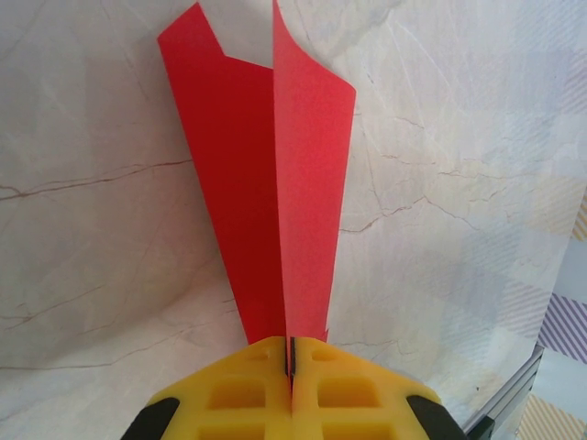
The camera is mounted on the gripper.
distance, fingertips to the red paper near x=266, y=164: 2.2 in
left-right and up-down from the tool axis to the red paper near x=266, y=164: left 0.3 in, then up 1.6 in
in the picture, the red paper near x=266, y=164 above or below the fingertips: above
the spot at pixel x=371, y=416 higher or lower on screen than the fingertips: lower
